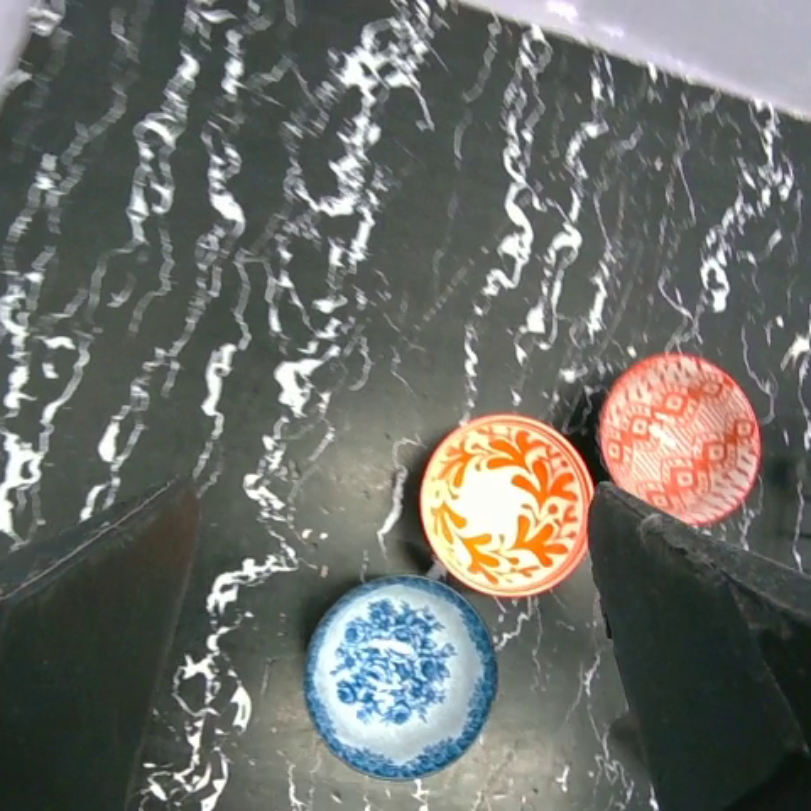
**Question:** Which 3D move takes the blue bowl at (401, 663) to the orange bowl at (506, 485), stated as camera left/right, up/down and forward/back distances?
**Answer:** 7.3 centimetres right, then 11.5 centimetres up, then 2.6 centimetres forward

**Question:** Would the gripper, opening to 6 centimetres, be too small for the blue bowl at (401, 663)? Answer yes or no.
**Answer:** Yes

